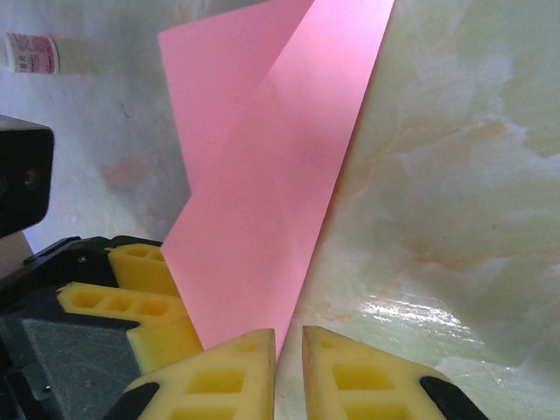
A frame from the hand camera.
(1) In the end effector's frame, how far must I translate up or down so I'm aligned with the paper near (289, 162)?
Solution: The TCP, moving up or down in the end effector's frame to center on the paper near (289, 162), needs to go 4.0 cm up.
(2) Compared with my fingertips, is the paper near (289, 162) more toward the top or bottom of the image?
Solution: The paper near (289, 162) is closer to the top edge than the fingertips.
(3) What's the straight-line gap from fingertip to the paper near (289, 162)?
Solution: I estimate 5.6 cm.
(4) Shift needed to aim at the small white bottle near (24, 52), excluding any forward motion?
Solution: 20.0 cm to the left and 7.4 cm up, then it's aligned.
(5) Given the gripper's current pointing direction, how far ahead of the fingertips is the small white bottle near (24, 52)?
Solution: Close to 21.7 cm.
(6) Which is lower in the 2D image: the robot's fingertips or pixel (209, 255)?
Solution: The robot's fingertips are lower in the 2D image.
